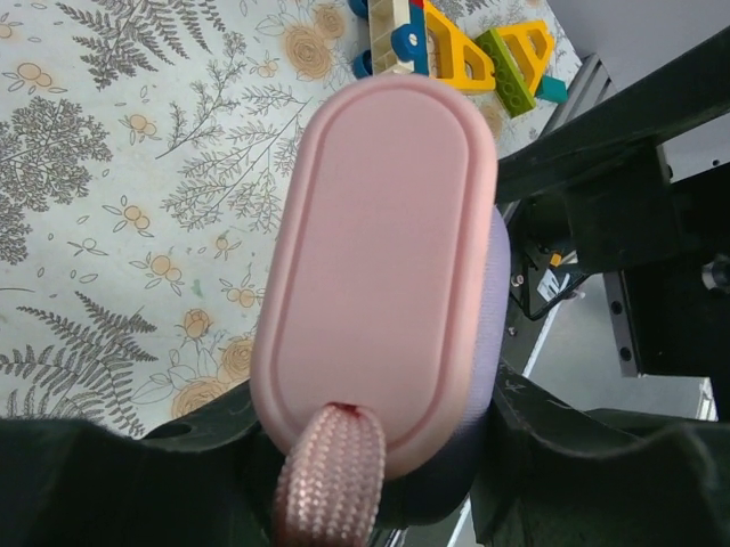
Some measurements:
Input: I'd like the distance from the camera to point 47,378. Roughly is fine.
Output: 29 cm
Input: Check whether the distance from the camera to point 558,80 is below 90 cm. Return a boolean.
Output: true
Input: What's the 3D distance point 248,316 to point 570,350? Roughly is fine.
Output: 39 cm
